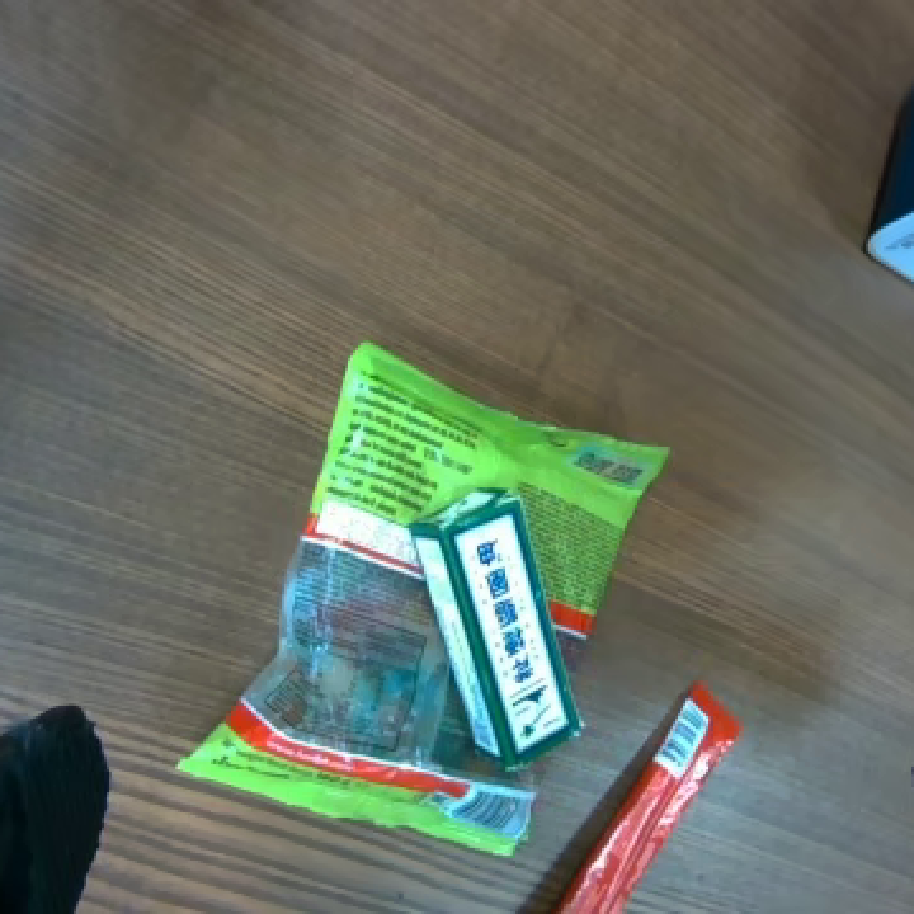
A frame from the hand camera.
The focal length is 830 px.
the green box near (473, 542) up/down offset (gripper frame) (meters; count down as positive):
+0.078
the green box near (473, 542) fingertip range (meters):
0.189
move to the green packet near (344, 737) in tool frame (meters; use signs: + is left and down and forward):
(+0.059, +0.137, +0.140)
